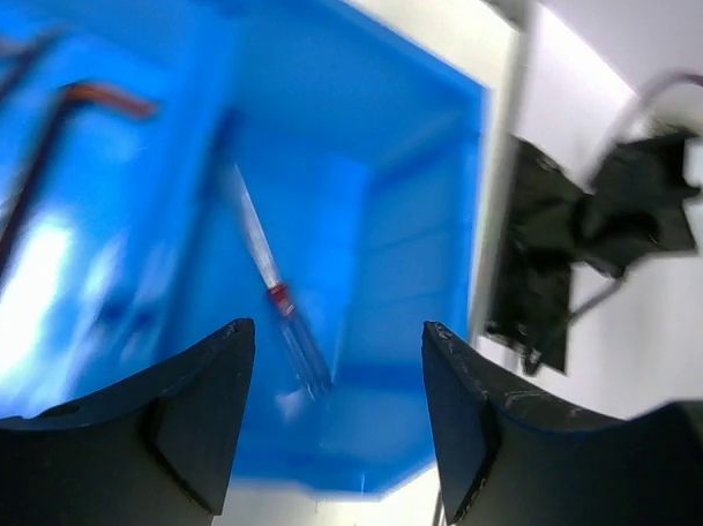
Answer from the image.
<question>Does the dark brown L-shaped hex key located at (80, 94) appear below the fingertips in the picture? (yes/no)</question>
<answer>No</answer>
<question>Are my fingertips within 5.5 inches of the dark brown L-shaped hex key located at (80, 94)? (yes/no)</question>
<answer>No</answer>
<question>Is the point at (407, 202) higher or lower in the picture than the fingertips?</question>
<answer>Higher</answer>
